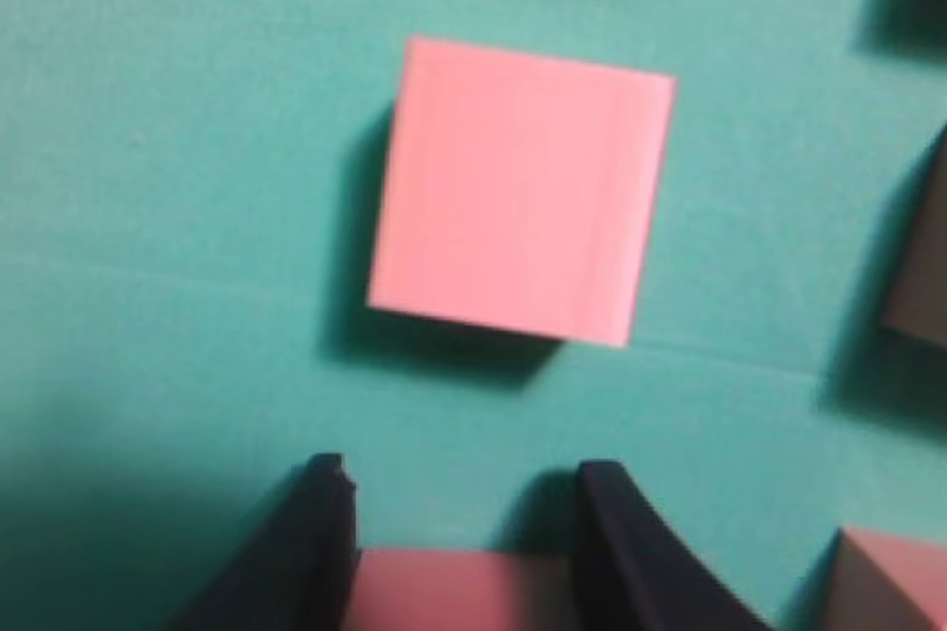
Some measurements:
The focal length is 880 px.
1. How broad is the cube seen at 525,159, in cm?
I'd estimate 3.0 centimeters.
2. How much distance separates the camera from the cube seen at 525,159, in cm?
That's 9.9 centimeters.
